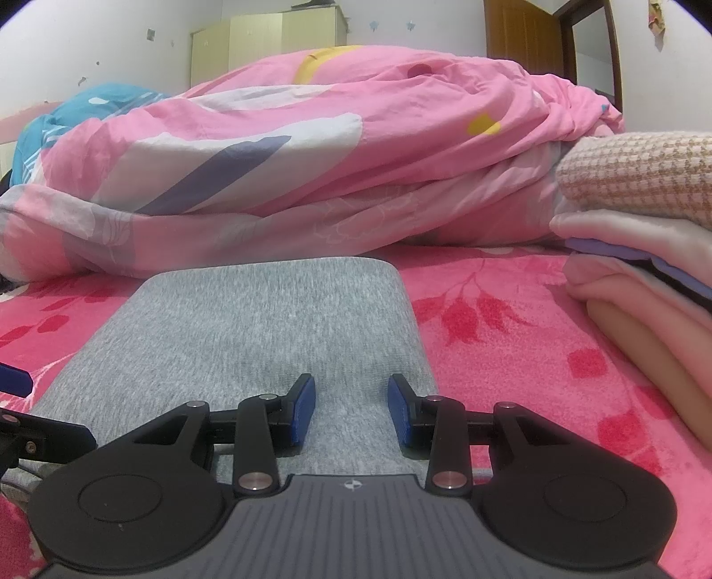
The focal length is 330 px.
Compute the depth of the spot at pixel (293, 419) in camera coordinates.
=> ~9.1 cm
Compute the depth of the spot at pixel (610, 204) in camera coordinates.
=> ~22.2 cm
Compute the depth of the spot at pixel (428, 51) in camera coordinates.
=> ~46.9 cm
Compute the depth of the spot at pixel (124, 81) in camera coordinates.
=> ~125.7 cm
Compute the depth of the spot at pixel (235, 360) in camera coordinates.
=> ~15.9 cm
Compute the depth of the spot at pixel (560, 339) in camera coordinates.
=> ~26.6 cm
